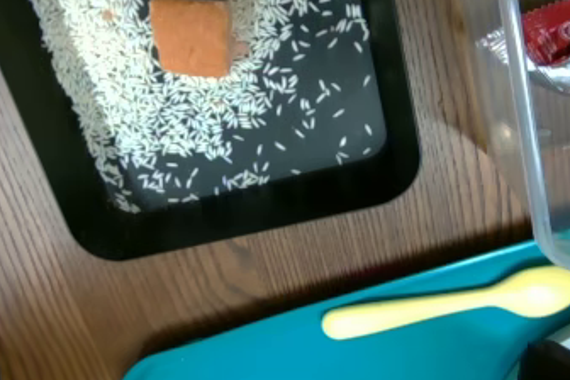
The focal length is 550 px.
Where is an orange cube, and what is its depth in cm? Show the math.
Position in the image: (190, 19)
Edges: (155, 37), (231, 37)
Apparent size = 231 - 155 = 76 px
Physical size: about 3.7 cm
Depth = focal length * physical size / apparent size = 550 * 3.7 / 76 = 26.8 cm
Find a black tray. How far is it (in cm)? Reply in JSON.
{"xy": [117, 234], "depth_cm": 31.5}
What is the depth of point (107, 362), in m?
0.375
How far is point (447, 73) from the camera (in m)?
0.295
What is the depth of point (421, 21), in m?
0.286
